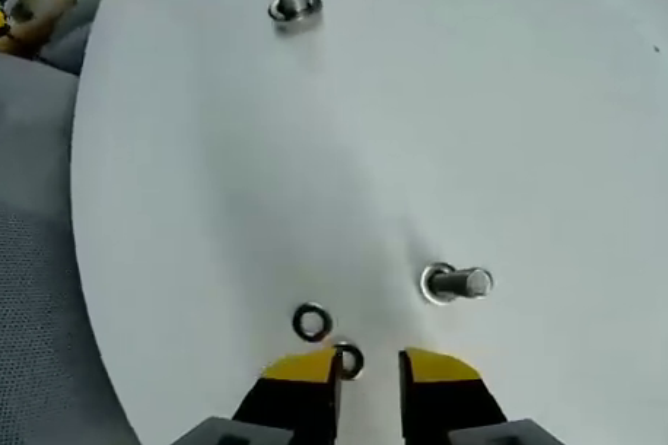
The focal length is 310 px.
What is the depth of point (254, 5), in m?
0.195
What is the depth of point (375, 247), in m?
0.148
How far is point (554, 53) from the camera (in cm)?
17.6
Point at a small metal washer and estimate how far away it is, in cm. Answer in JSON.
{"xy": [315, 310], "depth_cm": 14.2}
